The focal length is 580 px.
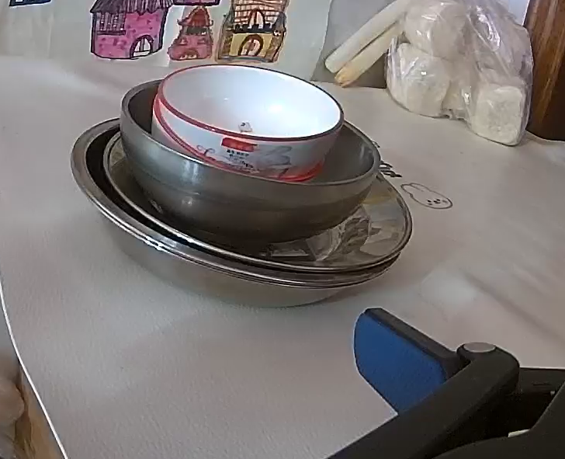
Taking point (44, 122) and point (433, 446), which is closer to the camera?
point (433, 446)

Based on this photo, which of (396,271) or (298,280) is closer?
(298,280)

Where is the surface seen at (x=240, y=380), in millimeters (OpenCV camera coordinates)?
(-14, 54, 204)

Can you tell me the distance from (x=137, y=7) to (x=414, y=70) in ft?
1.093

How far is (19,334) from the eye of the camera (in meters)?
0.185

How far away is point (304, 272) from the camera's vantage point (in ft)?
0.745

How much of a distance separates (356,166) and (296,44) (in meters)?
0.395

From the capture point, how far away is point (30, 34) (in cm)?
44.8

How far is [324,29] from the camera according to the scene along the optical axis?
0.645 metres

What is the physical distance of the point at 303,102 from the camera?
0.286 metres

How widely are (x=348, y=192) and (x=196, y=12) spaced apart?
36.2 centimetres

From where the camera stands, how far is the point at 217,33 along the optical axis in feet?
1.843

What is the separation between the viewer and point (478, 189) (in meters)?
0.494

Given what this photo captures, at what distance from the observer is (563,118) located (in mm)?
837

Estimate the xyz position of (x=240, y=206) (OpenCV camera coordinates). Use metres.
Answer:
(-0.017, -0.009, 0.234)

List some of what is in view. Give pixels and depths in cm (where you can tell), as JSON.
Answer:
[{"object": "white tablecloth", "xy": [239, 362], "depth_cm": 21.2}, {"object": "white ceramic bowl", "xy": [251, 121]}, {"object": "steel bowl", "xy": [239, 195], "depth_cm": 23.1}]

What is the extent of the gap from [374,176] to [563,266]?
221mm
